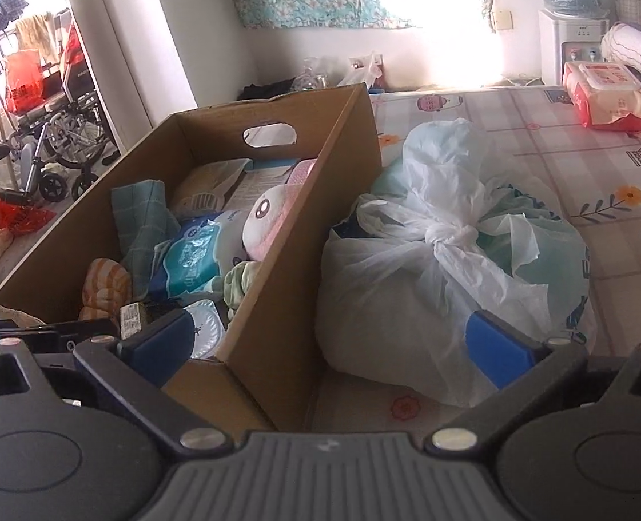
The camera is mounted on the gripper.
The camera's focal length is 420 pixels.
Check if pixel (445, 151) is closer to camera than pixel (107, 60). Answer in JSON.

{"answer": true}

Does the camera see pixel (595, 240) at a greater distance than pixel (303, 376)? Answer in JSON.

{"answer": true}

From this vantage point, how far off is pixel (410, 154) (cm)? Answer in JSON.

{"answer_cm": 34.5}

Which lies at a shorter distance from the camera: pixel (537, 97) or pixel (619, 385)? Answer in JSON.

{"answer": "pixel (619, 385)"}

